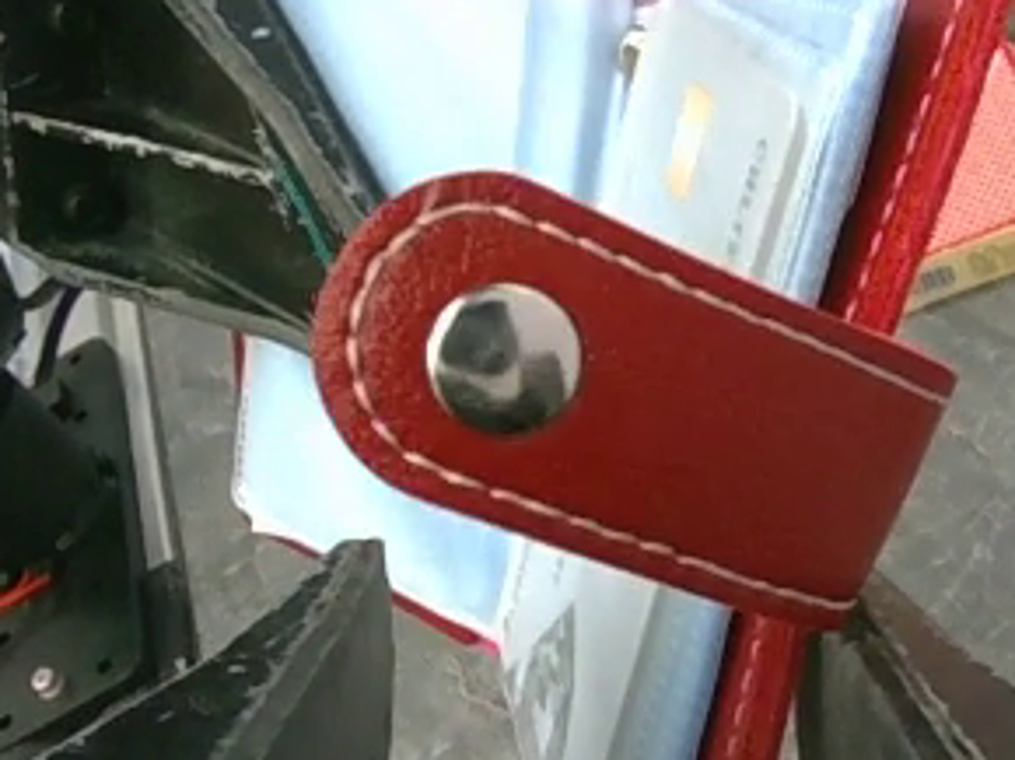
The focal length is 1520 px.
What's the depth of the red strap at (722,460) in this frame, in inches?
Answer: Around 4.3 in.
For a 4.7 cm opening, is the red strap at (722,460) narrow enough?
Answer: Yes.
